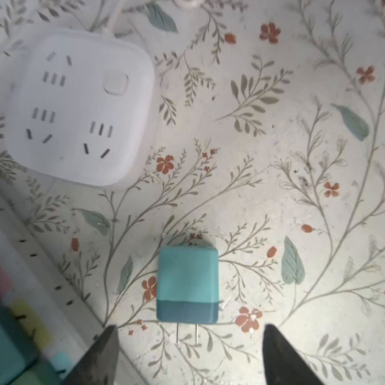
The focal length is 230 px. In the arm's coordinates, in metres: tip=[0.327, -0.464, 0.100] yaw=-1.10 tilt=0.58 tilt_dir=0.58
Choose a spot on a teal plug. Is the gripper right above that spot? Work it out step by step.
Teal plug: pixel (188, 285)
Spot straight below the gripper: (193, 300)
Error right in the image ≈ -0.003 m
Error up in the image ≈ 0.009 m
Image right, in the arm's axes = (cos(yaw), sin(yaw)) = (cos(-1.10), sin(-1.10)) = (0.454, -0.891)
Image up, in the arm's axes = (-sin(yaw), cos(yaw)) = (0.891, 0.454)
Move = error right * image right + error up * image up = -0.003 * (0.454, -0.891) + 0.009 * (0.891, 0.454) = (0.007, 0.007) m
New position = tip + move = (0.327, -0.464) + (0.007, 0.007) = (0.334, -0.457) m
Length of the move = sqrt(0.007^2 + 0.007^2) = 0.010 m
Lined up (within 0.02 m)? 0.010 < 0.02, so yes
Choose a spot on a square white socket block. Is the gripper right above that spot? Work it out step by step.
Square white socket block: pixel (80, 106)
Spot straight below the gripper: (193, 300)
Error right in the image ≈ -0.077 m
Error up in the image ≈ 0.121 m
Image right, in the arm's axes = (cos(yaw), sin(yaw)) = (cos(-1.10), sin(-1.10)) = (0.454, -0.891)
Image up, in the arm's axes = (-sin(yaw), cos(yaw)) = (0.891, 0.454)
Move = error right * image right + error up * image up = -0.077 * (0.454, -0.891) + 0.121 * (0.891, 0.454) = (0.073, 0.124) m
New position = tip + move = (0.327, -0.464) + (0.073, 0.124) = (0.400, -0.340) m
Length of the move = sqrt(0.073^2 + 0.124^2) = 0.144 m
Lined up (within 0.02 m)? 0.144 >= 0.02, so no
